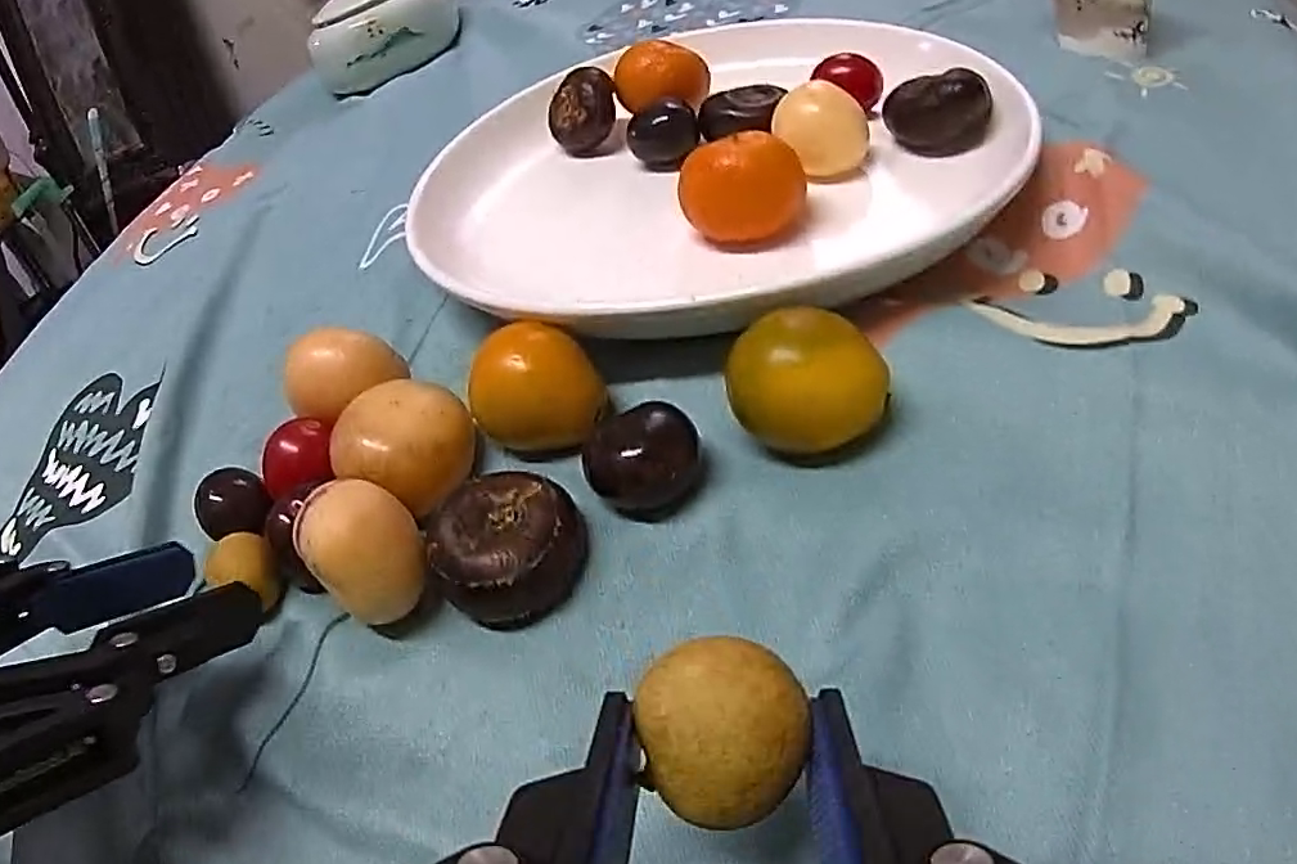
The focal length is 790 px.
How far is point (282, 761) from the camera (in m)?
0.182
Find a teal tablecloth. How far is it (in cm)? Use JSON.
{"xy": [1189, 577], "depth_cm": 16.6}
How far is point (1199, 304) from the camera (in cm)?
21.3
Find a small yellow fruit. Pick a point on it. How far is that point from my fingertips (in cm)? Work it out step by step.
Where the fingertips would meet: at (734, 734), depth ≈ 12.9 cm
Small yellow fruit: at (723, 732), depth ≈ 10.6 cm
Forward = object depth − fingertip depth = 10.6 − 12.9 = -2.3 cm
Right of the fingertips ≈ -0.2 cm
Down from the fingertips ≈ -0.7 cm
Distance = √(forward² + right² + down²) = √((-2.3)² + (-0.2)² + (-0.7)²) = 2.4 cm
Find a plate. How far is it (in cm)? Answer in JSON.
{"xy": [534, 243], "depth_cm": 30.3}
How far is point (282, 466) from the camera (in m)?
0.224
